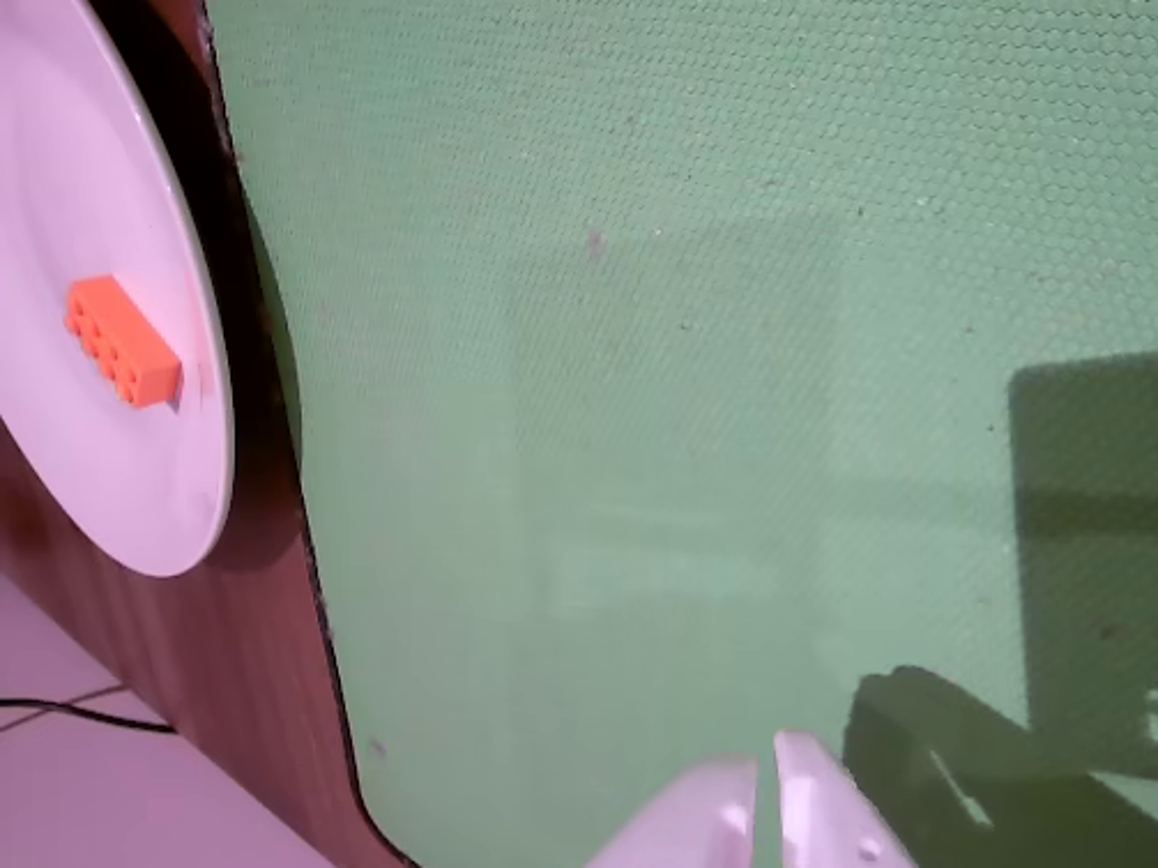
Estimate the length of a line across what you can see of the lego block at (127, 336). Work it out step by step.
Actual span: about 1.9 cm
Endpoints: (96, 362), (149, 320)
Apparent span = sqrt((149 - 96)^2 + (362 - 320)^2) = 68 px
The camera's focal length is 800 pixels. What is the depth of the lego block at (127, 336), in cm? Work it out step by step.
Distance from the camera = focal length * actual span / apparent span = 800 * 1.9 / 68 = 22.4 cm
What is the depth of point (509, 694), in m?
0.194
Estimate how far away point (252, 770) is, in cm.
33.9
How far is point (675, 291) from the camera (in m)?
0.125
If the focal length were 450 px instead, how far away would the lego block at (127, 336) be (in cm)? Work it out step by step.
Distance from the camera = focal length * actual span / apparent span = 450 * 1.9 / 68 = 12.6 cm
